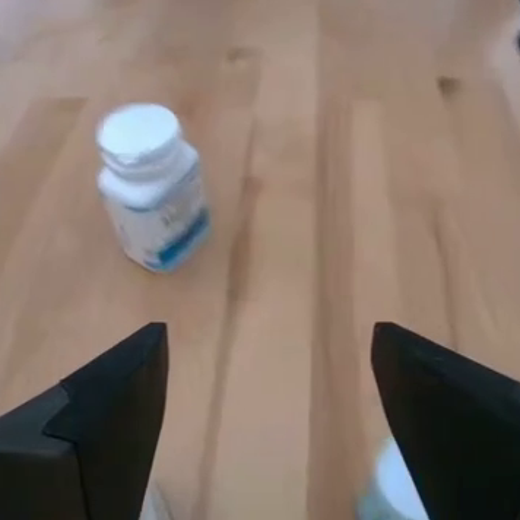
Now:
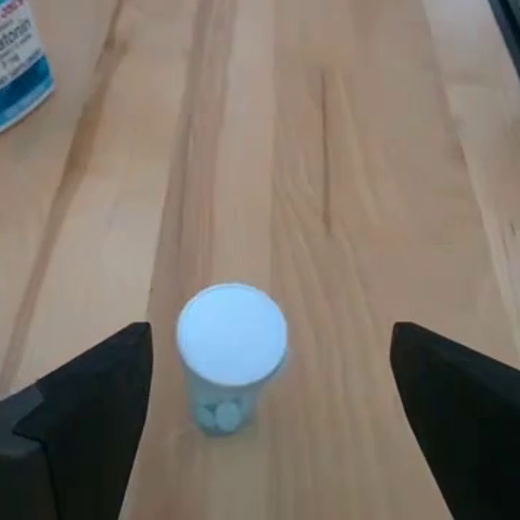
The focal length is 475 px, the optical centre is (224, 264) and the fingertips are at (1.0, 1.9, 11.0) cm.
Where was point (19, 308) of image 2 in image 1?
[207, 423]
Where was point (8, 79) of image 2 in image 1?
[184, 232]
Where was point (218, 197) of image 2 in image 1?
[356, 323]
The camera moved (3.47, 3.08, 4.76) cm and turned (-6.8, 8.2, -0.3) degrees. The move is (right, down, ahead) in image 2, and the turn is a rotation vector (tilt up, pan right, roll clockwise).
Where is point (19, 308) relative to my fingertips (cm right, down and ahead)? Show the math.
Same point in image 1: (207, 423)
Lens distortion: small
Without the rotation = (207, 423) rotated by (6.8, -8.2, 0.3) degrees = (139, 364)
Disparity in x = 139 - 19 = 120 px
Pixels from centre = 139 - 224 = -85 px
Depth = (focal length * move right - pixels from centre * move ahead) / disparity = (475 * 3.47 - (-85) * 4.76) / 120 = (1648.25 - (-404.6)) / 120 = 2052.85 / 120 = 17.1 cm
Right of the camera = (x - centre x) * depth / focal length = (19 - 224) * 17.1 / 475 = -7.4 cm
Down from the camera = (y - centre y) * depth / focal length = (308 - 264) * 17.1 / 475 = 1.6 cm
From the fingertips = (right, down, depth) - fingertips = (-7.4, 1.6, 17.1) - (1.0, 1.9, 11.0) = (-8.4, -0.3, 6.1) cm
Between the fingers? no
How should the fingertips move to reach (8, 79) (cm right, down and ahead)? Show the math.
Same point in image 1: (184, 232)
Lens distortion: small
Without the rotation = (184, 232) rotated by (6.8, -8.2, 0.3) degrees = (113, 173)
Disparity in x = 113 - 8 = 105 px
Pixels from centre = 113 - 224 = -111 px
Depth = (focal length * move right - pixels from centre * move ahead) / disparity = (475 * 3.47 - (-111) * 4.76) / 105 = (1648.25 - (-528.36)) / 105 = 2176.61 / 105 = 20.7 cm
Right of the camera: about -9.6 cm
Down from the camera: about -8.2 cm
From the fingertips = (right, down, depth) - fingertips = (-9.6, -8.2, 20.7) - (1.0, 1.9, 11.0) = (-10.6, -10.1, 9.7) cm
Between the fingers? no
